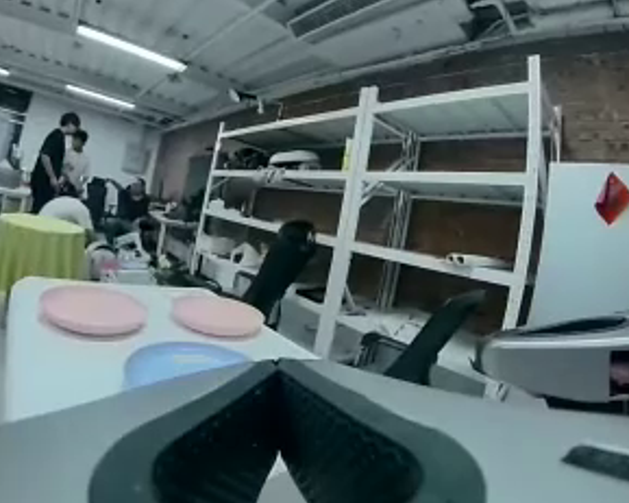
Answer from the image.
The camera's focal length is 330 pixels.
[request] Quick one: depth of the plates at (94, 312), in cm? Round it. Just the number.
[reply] 66
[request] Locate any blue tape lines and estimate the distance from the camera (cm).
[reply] Not in the image.
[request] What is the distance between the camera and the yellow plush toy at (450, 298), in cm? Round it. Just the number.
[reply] Not in this picture.
